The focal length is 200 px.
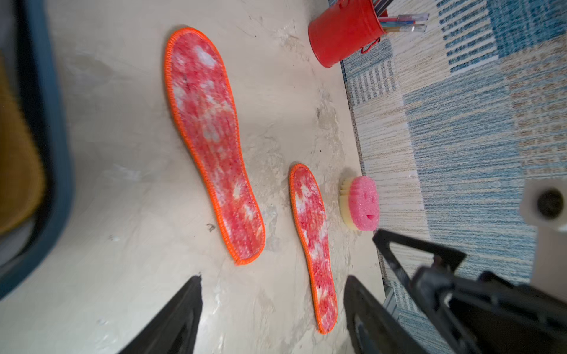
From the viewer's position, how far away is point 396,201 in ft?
1.505

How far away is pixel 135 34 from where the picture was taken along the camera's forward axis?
175 millimetres

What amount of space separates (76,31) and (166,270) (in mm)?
188

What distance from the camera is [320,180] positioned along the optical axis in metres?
0.346

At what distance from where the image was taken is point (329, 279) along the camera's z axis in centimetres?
31.2

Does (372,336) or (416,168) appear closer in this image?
(372,336)

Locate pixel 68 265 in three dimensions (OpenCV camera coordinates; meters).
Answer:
(-0.137, 0.059, 0.131)

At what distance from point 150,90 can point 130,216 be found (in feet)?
0.339

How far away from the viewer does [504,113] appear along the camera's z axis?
13.16 inches

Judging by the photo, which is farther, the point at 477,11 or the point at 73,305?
the point at 477,11

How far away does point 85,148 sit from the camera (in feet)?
0.471

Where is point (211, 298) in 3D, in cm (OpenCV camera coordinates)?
(-6.1, 11.5, 19.2)

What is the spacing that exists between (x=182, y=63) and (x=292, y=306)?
0.300 m

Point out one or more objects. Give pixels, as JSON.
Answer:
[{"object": "orange-yellow insole", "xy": [15, 171]}]

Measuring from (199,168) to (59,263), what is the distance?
0.112m

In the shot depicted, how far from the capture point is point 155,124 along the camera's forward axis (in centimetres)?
17.7

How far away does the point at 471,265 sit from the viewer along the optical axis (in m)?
0.386

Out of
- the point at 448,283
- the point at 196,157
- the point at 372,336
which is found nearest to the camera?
the point at 372,336
